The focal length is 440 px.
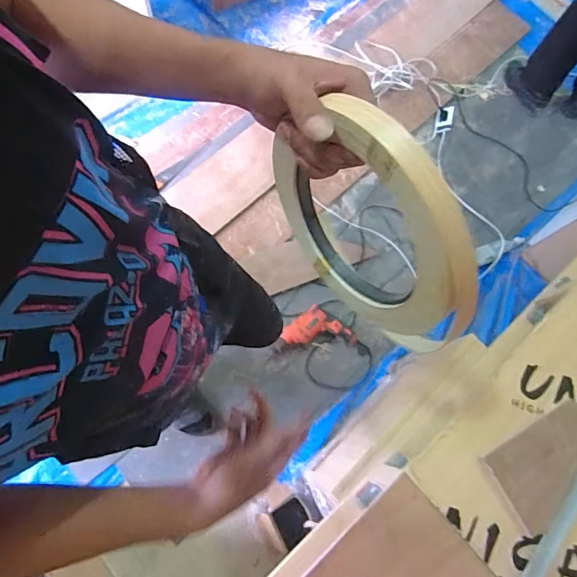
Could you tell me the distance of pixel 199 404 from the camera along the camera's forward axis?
137.6 centimetres

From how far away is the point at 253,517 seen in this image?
1312mm

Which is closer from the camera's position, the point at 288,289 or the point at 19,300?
the point at 19,300

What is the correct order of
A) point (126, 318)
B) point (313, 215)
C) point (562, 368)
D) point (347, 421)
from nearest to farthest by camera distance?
1. point (126, 318)
2. point (313, 215)
3. point (562, 368)
4. point (347, 421)

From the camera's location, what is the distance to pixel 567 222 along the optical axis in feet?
5.085

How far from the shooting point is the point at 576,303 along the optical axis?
30.29 inches

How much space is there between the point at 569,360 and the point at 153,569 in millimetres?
1256

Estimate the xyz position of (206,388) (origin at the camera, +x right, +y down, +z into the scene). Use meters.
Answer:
(-0.260, 0.315, 1.391)

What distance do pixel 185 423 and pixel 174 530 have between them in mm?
958

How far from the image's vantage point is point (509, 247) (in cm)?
165.5

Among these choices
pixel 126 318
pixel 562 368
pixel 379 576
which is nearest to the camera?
pixel 126 318

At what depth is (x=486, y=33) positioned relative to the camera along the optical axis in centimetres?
182.8

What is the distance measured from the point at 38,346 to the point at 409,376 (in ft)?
3.794

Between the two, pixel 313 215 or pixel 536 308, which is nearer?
pixel 313 215

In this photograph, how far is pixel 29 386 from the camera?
284 millimetres

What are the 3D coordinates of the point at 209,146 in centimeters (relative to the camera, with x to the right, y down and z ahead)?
(-29.4, -52.8, 164.1)

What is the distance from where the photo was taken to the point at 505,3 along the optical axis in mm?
1914

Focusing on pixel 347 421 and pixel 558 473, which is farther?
pixel 347 421

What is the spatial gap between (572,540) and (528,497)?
3.85 inches

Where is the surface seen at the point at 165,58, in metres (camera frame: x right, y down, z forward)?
(-0.104, -0.193, 0.370)

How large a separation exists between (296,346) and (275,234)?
1.305 ft

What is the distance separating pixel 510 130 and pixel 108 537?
1.936 m

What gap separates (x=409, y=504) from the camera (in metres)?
0.655
